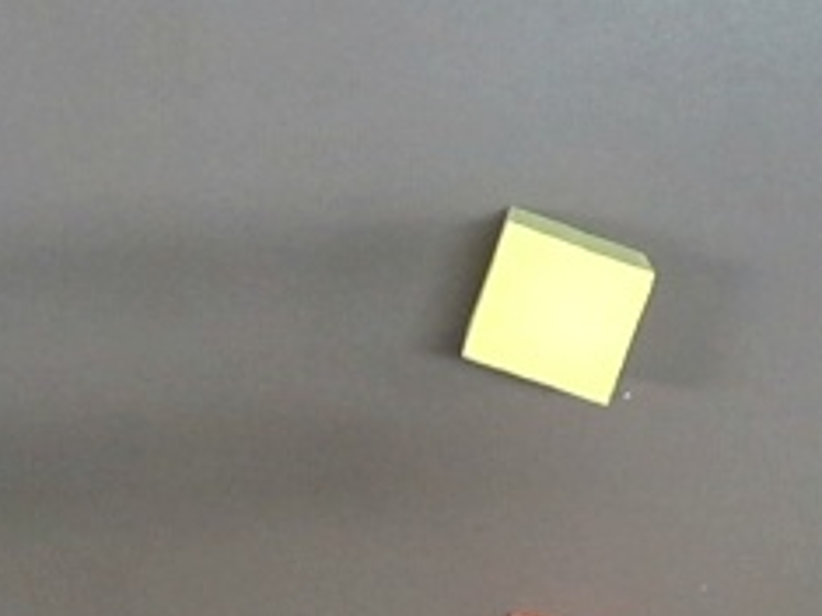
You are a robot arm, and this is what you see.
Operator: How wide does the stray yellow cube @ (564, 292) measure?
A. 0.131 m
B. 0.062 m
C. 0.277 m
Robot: B
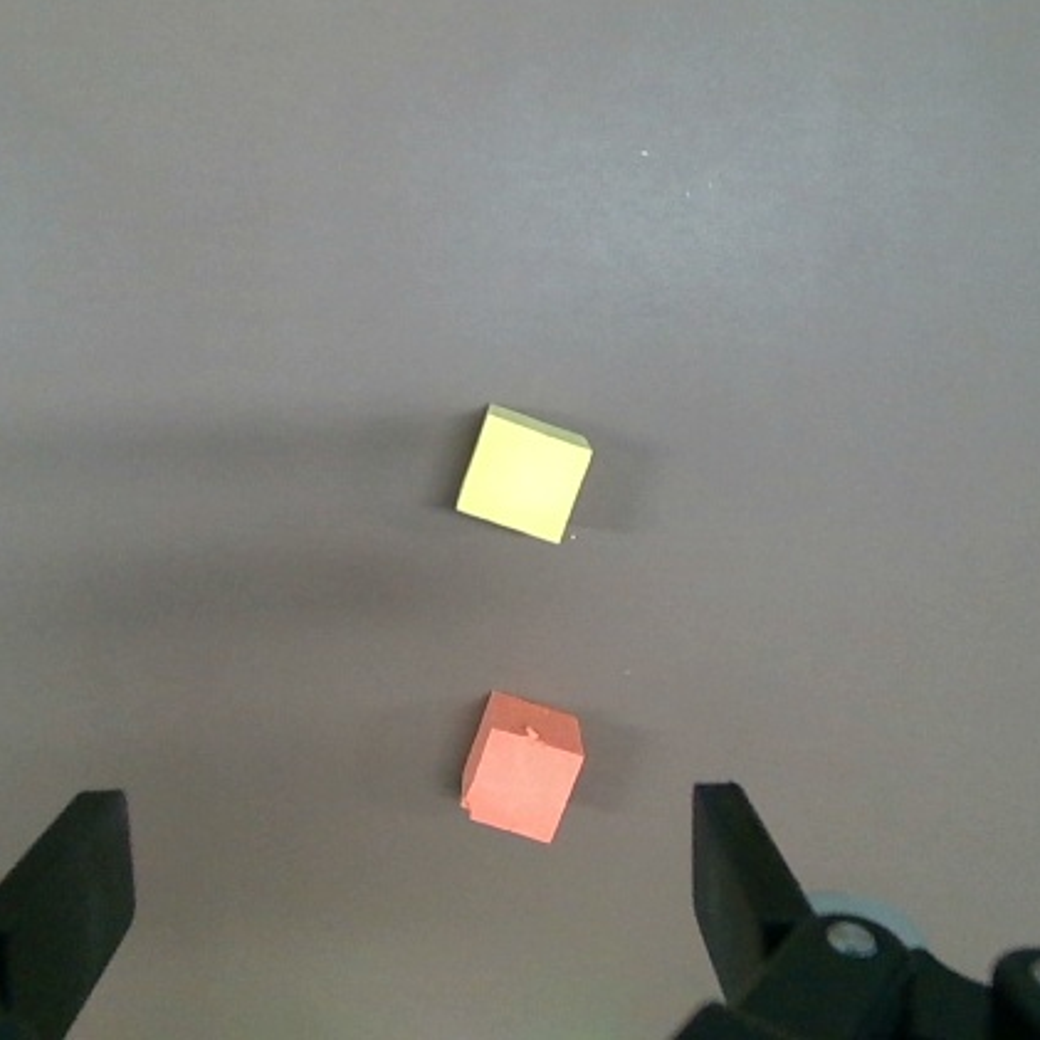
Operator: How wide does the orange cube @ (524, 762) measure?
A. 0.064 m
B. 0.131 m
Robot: A
